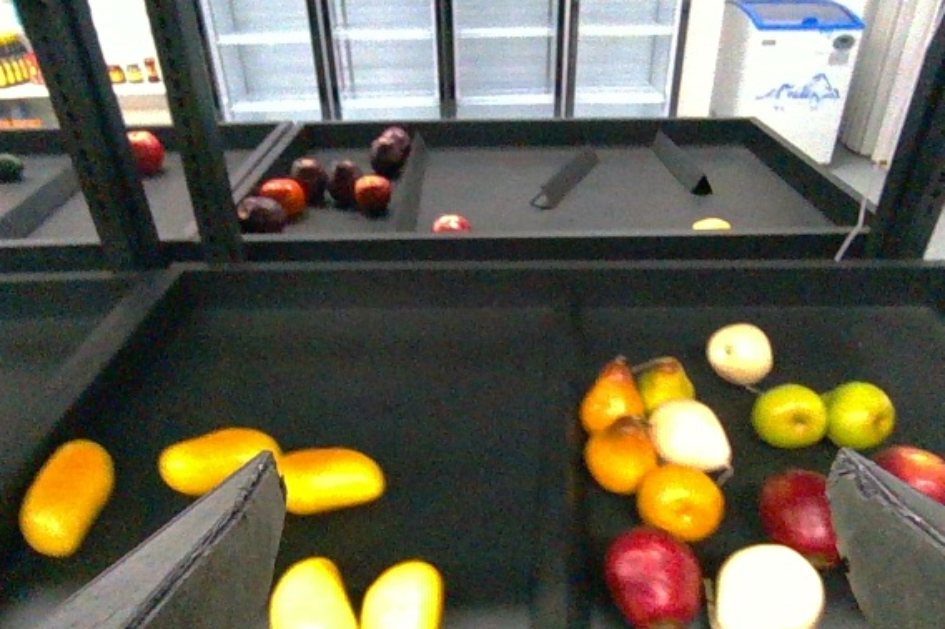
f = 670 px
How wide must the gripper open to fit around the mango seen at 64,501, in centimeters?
Something like 7.3 cm.
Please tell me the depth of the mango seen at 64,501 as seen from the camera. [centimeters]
I'd say 62.0 cm.
